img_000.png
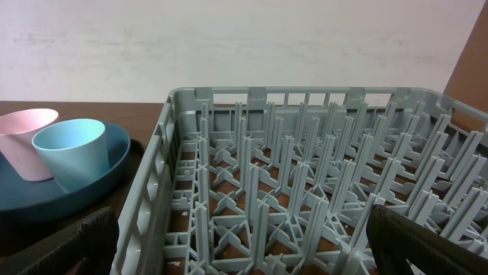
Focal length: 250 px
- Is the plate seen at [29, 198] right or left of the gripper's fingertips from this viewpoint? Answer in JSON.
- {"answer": "left"}
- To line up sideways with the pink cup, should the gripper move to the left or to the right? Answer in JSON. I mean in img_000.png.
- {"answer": "left"}
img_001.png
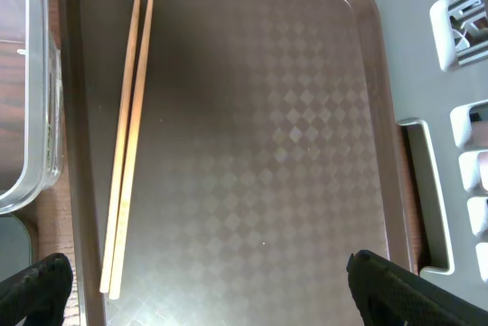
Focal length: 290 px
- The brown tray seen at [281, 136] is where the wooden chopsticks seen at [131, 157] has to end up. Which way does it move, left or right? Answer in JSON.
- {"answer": "right"}
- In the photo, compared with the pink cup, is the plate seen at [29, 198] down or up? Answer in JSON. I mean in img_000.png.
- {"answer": "down"}
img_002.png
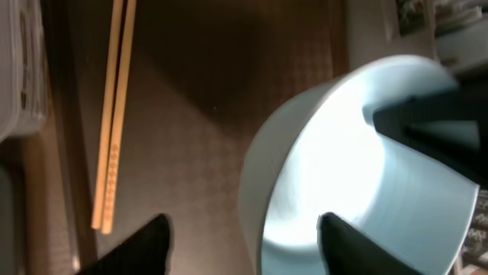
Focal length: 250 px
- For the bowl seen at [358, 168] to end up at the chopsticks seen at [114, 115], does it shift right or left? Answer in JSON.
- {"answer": "left"}
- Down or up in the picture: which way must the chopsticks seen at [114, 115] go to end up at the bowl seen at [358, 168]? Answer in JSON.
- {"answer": "down"}
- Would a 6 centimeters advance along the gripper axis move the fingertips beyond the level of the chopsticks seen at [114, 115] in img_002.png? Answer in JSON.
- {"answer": false}
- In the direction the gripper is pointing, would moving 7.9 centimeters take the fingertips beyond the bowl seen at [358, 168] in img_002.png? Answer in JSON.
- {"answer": true}
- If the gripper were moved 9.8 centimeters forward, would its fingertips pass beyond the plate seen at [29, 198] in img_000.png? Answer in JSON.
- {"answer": false}
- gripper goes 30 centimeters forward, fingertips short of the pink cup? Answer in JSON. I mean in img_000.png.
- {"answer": false}
